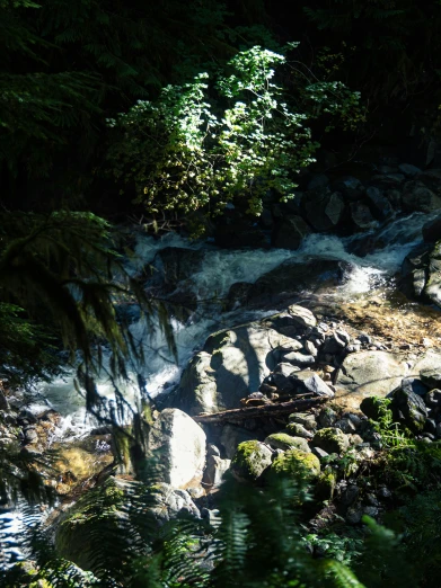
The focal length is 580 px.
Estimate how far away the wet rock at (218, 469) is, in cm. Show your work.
Endpoints: (218, 456), (212, 488)
True size ≈ 33.2 cm
Size in pixels = √((218 - 212)² + (488 - 456)²) = 33 px
Depth = focal length · true size / size in pixels = 580 · 33.2 / 33 = 583.5 cm
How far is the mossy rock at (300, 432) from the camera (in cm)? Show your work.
Endpoints: (285, 427), (313, 434)
True size ≈ 29.7 cm
Size in pixels = √((313 - 285)² + (434 - 427)²) = 29 px
Depth = focal length · true size / size in pixels = 580 · 29.7 / 29 = 594.0 cm
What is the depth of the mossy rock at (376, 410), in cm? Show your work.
Endpoints: (360, 408), (390, 408)
True size ≈ 30.6 cm
Size in pixels = 390 - 360 = 30 px
Depth = focal length · true size / size in pixels = 580 · 30.6 / 30 = 591.6 cm
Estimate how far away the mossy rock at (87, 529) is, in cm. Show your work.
Endpoints: (124, 478), (80, 568)
True size ≈ 35.0 cm
Size in pixels = √((124 - 80)² + (568 - 478)²) = 100 px
Depth = focal length · true size / size in pixels = 580 · 35.0 / 100 = 203.0 cm
